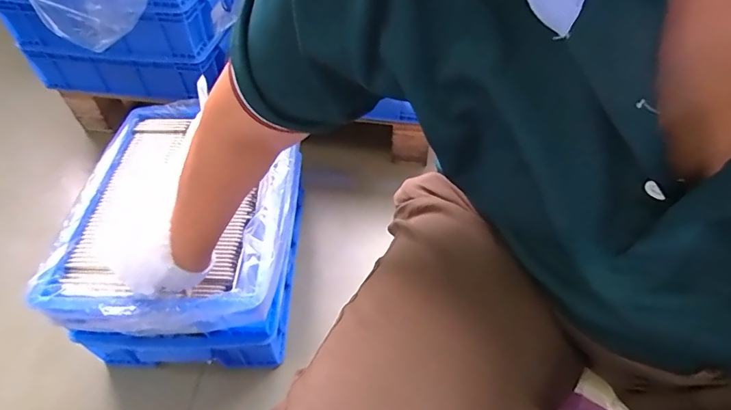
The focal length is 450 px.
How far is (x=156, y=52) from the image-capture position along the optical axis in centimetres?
91.9

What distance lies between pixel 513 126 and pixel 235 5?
0.988m

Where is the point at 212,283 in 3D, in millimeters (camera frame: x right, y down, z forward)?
(-227, 116, 663)

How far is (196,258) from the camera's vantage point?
0.509 meters

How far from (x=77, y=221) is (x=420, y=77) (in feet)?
2.031

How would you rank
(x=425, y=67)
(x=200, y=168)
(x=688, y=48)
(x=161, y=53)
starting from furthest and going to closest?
(x=161, y=53) → (x=200, y=168) → (x=425, y=67) → (x=688, y=48)

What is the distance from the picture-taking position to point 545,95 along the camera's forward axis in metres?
0.184

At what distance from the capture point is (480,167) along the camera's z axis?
10.37 inches

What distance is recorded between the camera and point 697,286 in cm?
21.2

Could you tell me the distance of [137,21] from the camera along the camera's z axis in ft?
2.551

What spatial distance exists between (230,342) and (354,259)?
37.8 cm

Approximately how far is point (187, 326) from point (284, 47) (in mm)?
420

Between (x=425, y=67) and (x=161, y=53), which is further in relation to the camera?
(x=161, y=53)

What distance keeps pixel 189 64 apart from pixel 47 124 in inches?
14.75

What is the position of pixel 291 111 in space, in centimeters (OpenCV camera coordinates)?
(-5.4, -6.8, 32.4)

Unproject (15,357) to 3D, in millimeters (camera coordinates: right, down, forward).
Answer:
(-555, 243, 708)

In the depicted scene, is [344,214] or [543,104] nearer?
[543,104]

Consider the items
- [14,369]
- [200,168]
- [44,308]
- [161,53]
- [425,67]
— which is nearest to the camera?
[425,67]

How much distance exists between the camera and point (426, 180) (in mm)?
440

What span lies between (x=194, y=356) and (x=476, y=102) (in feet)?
1.961

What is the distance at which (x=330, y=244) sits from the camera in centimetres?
98.7

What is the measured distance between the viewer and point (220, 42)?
956mm

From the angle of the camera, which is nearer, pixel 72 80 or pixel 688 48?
pixel 688 48
